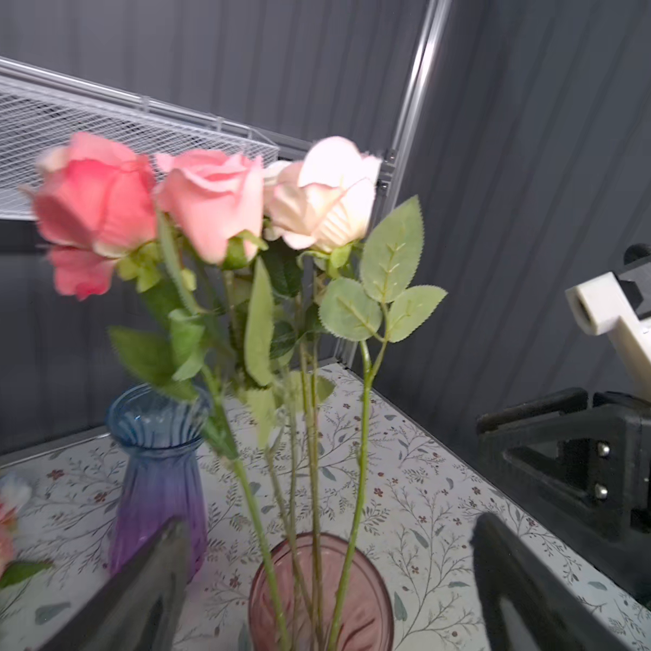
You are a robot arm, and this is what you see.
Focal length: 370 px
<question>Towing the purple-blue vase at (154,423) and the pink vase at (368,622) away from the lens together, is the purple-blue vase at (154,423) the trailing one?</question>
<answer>No</answer>
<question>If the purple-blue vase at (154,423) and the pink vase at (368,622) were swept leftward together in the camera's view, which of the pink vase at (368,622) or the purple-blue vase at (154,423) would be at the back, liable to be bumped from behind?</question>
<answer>The pink vase</answer>
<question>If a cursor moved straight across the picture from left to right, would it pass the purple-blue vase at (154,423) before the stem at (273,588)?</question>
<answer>Yes</answer>
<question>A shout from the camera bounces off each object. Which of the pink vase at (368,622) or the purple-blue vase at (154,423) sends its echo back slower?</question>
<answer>The purple-blue vase</answer>
